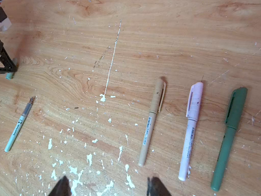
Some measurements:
Prompt: how far to the tan pen at (151, 123) from the fingertips
Give it in millimeters.
Response: 195 mm

Prompt: Advance the TCP 90 mm along its approach direction: would it remain short of the pink pen at (190, 131)? Reply YES or NO.
Response: YES

Prompt: Can you confirm the uncapped pale green pen at (19, 124) lies to the right of the end effector? Reply YES or NO.
Response: NO

Prompt: After a 280 mm push forward along its pointing axis, is the end effector still shy of the dark green pen at (229, 139)? Reply YES or NO.
Response: NO

Prompt: lateral offset of the dark green pen at (229, 139) from the gripper fingers, in millimeters?
Response: Right 166 mm

Prompt: How much approach distance remains between the fingertips and the uncapped pale green pen at (19, 124), in millimeters?
Response: 258 mm

Prompt: Check: the pink pen at (190, 131) lies to the left of the end effector? Reply YES or NO.
Response: NO

